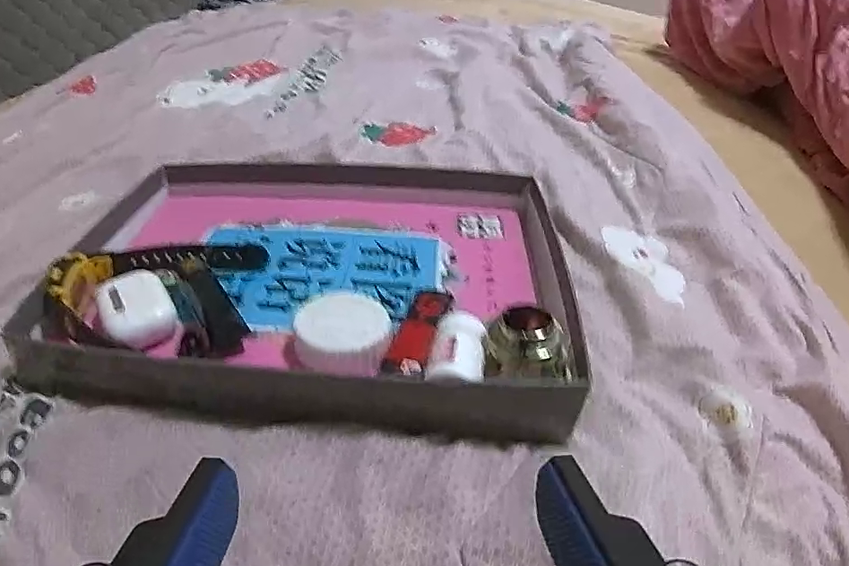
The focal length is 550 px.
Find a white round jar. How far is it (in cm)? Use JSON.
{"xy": [339, 334], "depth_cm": 26.7}
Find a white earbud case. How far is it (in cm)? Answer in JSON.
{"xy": [137, 311], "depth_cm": 27.8}
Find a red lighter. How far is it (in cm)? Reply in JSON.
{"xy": [420, 338], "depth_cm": 27.4}
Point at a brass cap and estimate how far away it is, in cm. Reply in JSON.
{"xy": [527, 347], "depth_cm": 24.1}
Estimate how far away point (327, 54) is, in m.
0.699
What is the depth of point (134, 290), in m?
0.291
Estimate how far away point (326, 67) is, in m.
0.649
